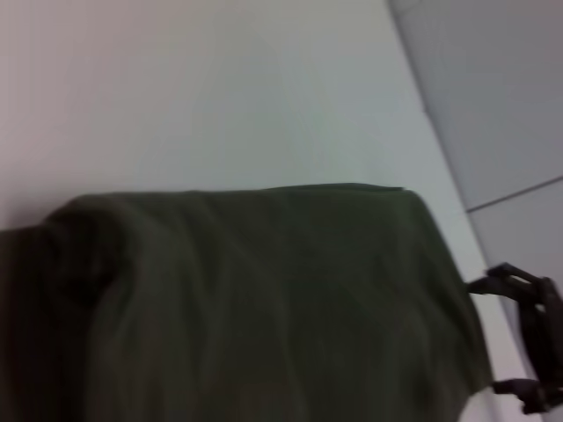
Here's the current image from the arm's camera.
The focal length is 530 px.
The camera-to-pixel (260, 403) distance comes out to two hundred fifty-seven millimetres.
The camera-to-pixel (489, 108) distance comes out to eight hundred sixty-nine millimetres.
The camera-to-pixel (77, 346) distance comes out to one hundred ninety millimetres.
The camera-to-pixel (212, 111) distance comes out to three hundred forty-five millimetres.
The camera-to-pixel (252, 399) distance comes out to two hundred fifty-three millimetres.
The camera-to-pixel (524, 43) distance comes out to eight hundred forty-eight millimetres.
